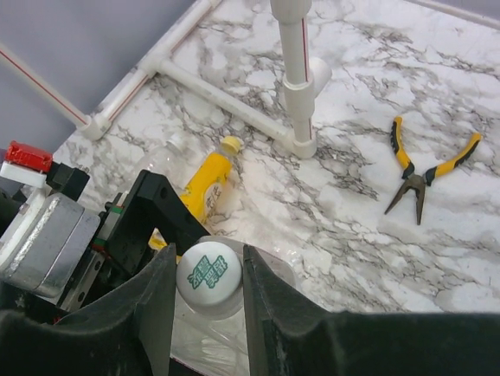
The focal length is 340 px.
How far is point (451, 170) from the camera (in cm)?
45.3
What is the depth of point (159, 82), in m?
0.675
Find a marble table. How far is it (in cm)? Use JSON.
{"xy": [362, 235], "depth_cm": 46.4}
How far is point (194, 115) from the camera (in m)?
0.621
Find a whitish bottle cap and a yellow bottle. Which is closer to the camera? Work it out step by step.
Whitish bottle cap: pixel (208, 271), depth ≈ 14.3 cm
Yellow bottle: pixel (208, 185), depth ≈ 49.1 cm
Depths: 14.3 < 49.1
Closer to the camera: whitish bottle cap
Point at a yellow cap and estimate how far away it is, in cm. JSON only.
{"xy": [231, 144], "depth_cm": 53.8}
